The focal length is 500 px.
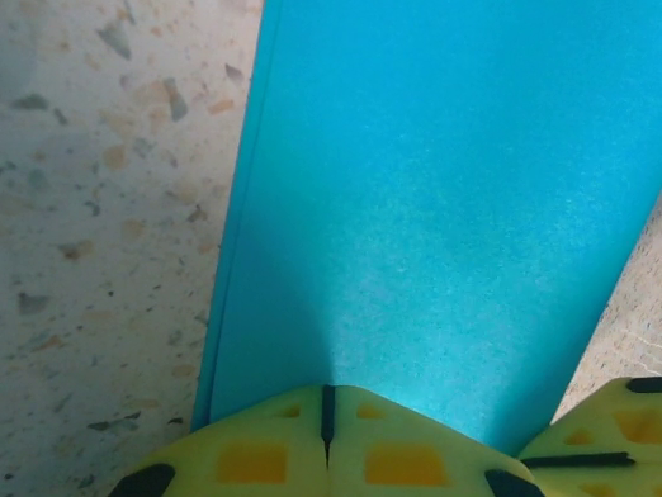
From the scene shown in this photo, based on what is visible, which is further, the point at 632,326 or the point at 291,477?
the point at 632,326

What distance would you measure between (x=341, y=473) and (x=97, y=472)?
0.113ft

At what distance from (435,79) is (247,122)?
3.2 centimetres

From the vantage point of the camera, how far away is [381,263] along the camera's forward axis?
0.09 meters

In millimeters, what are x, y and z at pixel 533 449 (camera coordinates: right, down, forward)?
(42, 41, 103)

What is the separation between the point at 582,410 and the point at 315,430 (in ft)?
0.23

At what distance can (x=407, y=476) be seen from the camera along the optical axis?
6.5 cm

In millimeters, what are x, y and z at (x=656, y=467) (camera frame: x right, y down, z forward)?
(62, 41, 96)

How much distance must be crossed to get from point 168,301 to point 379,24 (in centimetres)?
4.7

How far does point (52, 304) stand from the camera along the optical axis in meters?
0.06

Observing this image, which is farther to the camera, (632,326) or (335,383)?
(632,326)

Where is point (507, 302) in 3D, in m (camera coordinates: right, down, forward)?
(0.042, 0.013, 0.119)

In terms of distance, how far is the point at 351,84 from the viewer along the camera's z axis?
69 mm

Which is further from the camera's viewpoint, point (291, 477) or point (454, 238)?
point (454, 238)

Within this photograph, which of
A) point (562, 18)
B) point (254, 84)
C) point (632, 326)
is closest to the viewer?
point (254, 84)

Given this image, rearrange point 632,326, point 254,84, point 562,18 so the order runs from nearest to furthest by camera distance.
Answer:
point 254,84, point 562,18, point 632,326

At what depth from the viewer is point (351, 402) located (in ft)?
0.27

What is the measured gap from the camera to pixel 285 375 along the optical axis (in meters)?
0.09

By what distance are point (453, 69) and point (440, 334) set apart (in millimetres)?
55

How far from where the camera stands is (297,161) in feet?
0.23

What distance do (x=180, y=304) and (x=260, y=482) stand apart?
26 millimetres

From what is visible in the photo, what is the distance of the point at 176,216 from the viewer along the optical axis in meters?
0.06

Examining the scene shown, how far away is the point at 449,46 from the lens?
0.08 meters
